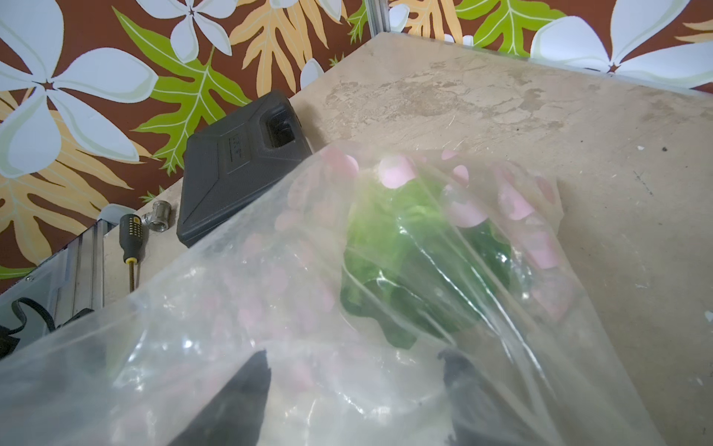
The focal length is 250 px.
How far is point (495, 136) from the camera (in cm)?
32.5
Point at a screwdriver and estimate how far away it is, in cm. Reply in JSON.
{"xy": [131, 232], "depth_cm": 40.2}
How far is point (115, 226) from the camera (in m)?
0.51
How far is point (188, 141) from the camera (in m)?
0.42
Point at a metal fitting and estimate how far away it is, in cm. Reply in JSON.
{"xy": [159, 216], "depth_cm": 40.7}
